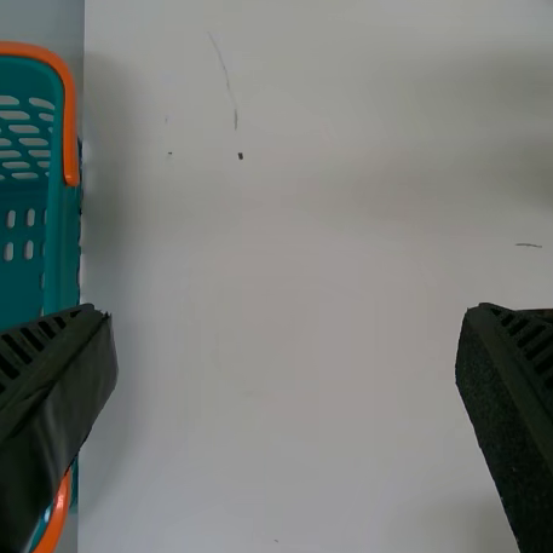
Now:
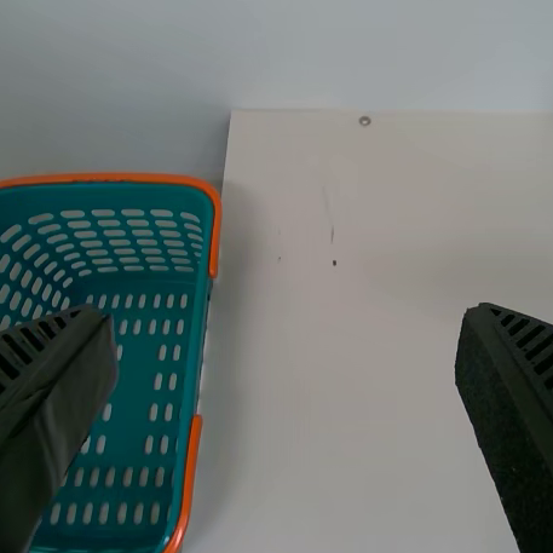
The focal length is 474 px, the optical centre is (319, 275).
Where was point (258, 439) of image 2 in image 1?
[161, 381]
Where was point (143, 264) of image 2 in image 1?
[0, 171]
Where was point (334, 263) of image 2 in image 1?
[242, 158]
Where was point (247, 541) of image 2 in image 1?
[158, 498]
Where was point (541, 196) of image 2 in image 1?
[488, 61]
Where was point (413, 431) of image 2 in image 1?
[345, 352]
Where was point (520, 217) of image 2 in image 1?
[464, 88]
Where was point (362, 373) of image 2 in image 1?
[282, 290]
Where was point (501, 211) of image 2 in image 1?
[441, 81]
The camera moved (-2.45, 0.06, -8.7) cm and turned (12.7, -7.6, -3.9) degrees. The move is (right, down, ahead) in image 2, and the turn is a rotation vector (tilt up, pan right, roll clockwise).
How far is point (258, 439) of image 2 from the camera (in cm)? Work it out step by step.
In image 1: (161, 381)
Lens distortion: small
With the camera's turn undone = (161, 381) rotated by (-12.7, 7.6, 3.9) degrees = (209, 483)
Shift in x = 209 − 258 = -49 px
Pixels from centre = 209 − 319 = -110 px
Depth = (focal length × move right − pixels from centre × move ahead) ÷ shift = (474 × (-2.45) − (-110) × (-8.7)) ÷ (-49) = (-1161.3 − 957) ÷ (-49) = -2118.3 ÷ (-49) = 43.2 cm
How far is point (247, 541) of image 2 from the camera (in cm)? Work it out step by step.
In image 1: (158, 498)
Lens distortion: small
With the camera's turn undone = (158, 498) rotated by (-12.7, 7.6, 3.9) degrees = (189, 619)
Shift in y = 619 − 541 = 78 px
Pixels from centre = 619 − 275 = 344 px
Depth = (focal length × move down − pixels from centre × move ahead) ÷ shift = (474 × 0.06 − 344 × (-8.7)) ÷ 78 = (28.44 − (-2992.8)) ÷ 78 = 3021.24 ÷ 78 = 38.7 cm
